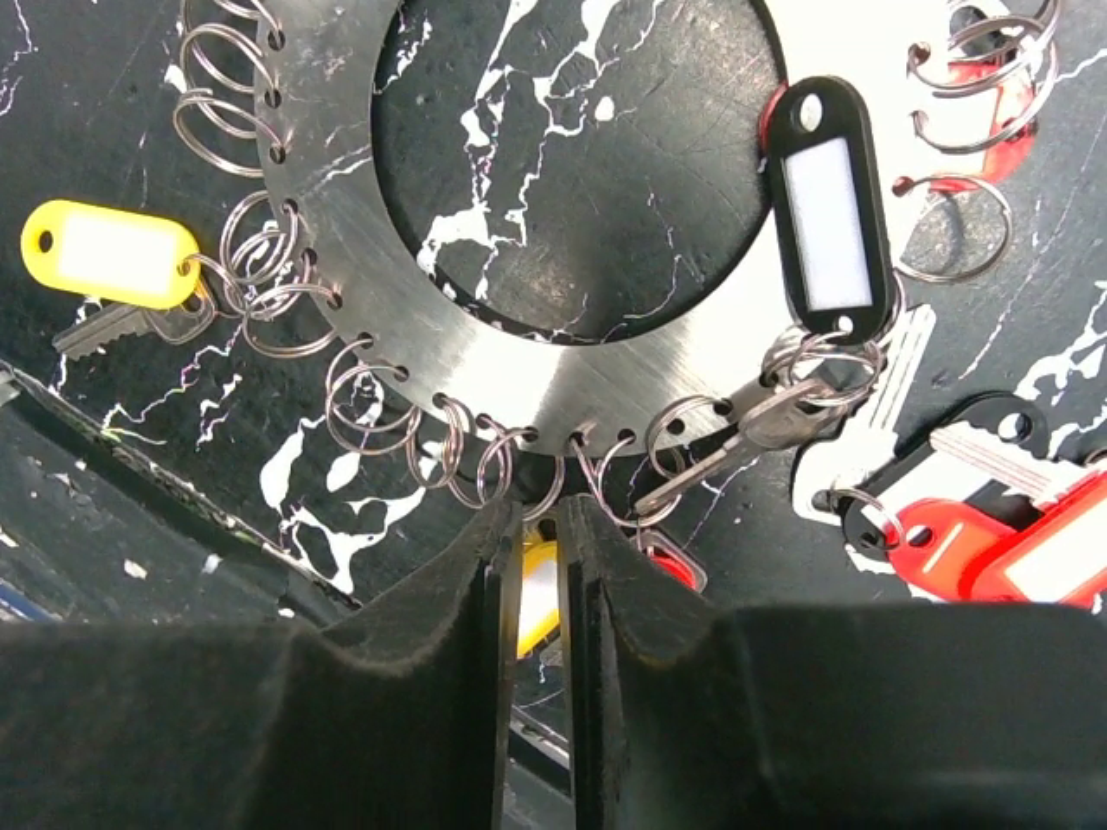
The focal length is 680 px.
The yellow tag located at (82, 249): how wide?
22 mm
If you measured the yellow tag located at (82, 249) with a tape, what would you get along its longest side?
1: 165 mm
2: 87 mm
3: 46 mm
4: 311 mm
3
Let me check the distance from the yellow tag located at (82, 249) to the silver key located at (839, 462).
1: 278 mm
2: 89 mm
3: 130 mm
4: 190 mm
4
